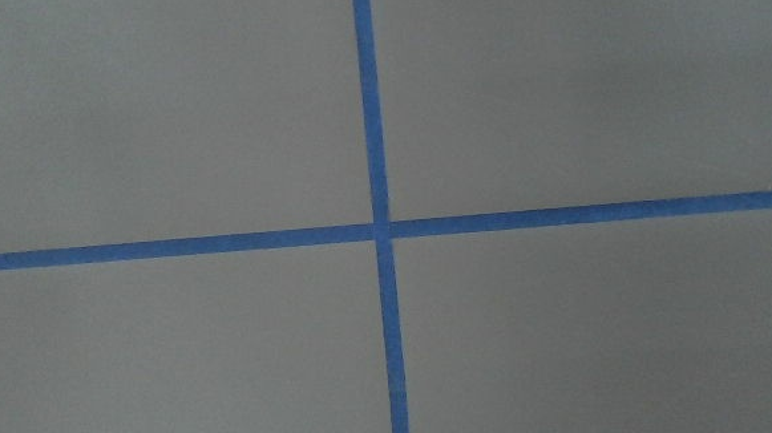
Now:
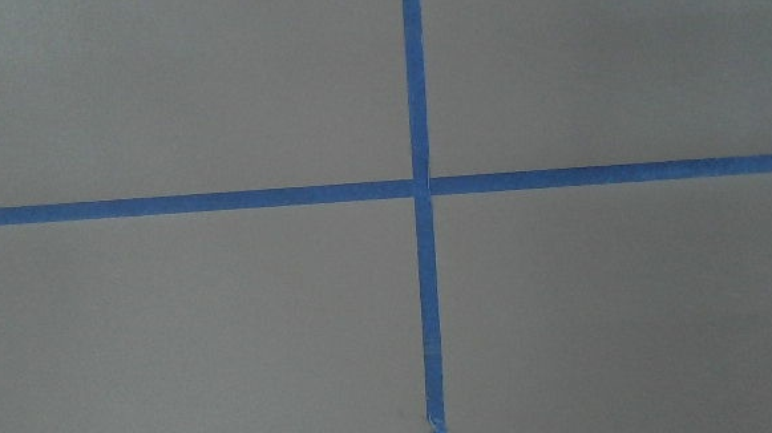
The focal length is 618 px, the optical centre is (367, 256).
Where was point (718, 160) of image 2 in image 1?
[668, 200]
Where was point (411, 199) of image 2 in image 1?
[372, 242]
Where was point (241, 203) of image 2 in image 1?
[207, 249]
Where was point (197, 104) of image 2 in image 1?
[163, 154]
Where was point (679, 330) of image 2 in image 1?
[635, 365]
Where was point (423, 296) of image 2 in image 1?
[385, 336]
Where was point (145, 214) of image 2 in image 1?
[115, 261]
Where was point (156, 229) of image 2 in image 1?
[126, 275]
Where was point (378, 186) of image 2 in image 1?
[339, 230]
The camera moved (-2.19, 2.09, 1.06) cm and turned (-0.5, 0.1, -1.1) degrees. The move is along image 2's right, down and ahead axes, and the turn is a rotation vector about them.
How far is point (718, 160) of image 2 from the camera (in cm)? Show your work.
Same point in image 1: (668, 200)
Lens distortion: small
Corrected for the turn = (668, 200) rotated by (0.5, -0.1, 1.1) degrees = (668, 200)
Parallax in x = 668 - 718 = -50 px
Pixels from centre = 668 - 367 = 301 px
Depth = (focal length * move right - pixels from centre * move ahead) / parallax = (618 * (-2.19) - 301 * 1.06) / (-50) = (-1353.42 - 319.06) / (-50) = -1672.48 / (-50) = 33.4 cm
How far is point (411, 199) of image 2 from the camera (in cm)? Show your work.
Same point in image 1: (372, 242)
Lens distortion: small
Corrected for the turn = (372, 242) rotated by (0.5, -0.1, 1.1) degrees = (371, 237)
Parallax in x = 371 - 411 = -40 px
Pixels from centre = 371 - 367 = 4 px
Depth = (focal length * move right - pixels from centre * move ahead) / parallax = (618 * (-2.19) - 4 * 1.06) / (-40) = (-1353.42 - 4.24) / (-40) = -1357.66 / (-40) = 33.9 cm
